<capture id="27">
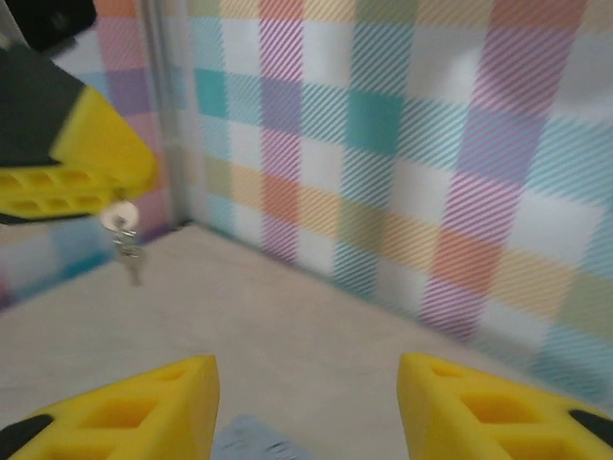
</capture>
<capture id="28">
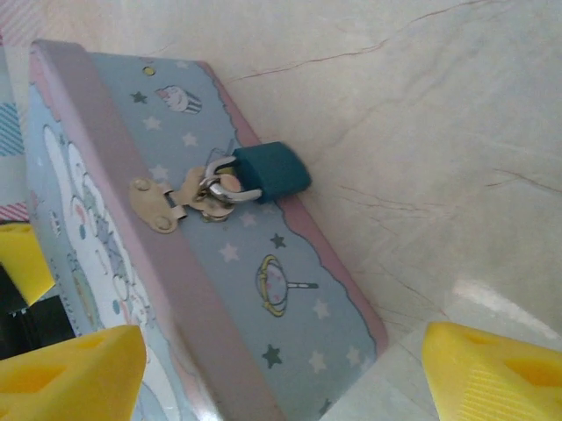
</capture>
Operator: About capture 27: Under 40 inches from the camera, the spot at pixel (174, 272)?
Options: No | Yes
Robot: Yes
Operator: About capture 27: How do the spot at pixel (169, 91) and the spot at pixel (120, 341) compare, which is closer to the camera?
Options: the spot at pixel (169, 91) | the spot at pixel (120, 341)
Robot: the spot at pixel (120, 341)
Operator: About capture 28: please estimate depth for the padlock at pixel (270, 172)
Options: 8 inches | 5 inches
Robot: 5 inches
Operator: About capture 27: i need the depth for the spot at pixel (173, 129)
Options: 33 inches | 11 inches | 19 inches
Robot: 33 inches
